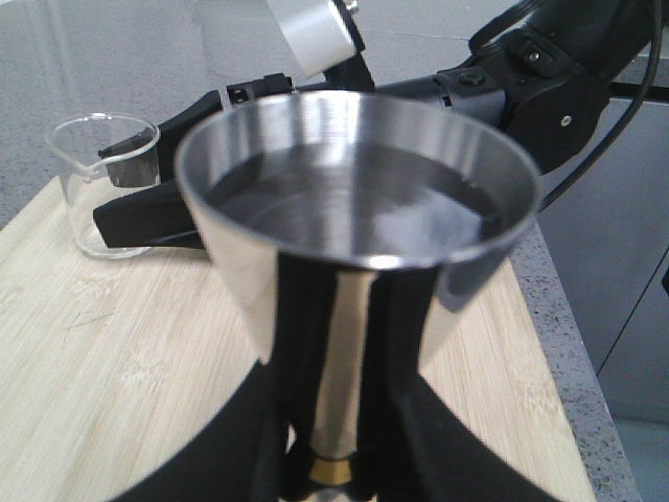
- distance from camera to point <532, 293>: 29.4 cm
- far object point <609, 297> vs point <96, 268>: point <609, 297>
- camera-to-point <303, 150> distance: 11.2 cm
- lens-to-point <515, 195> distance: 9.8 cm
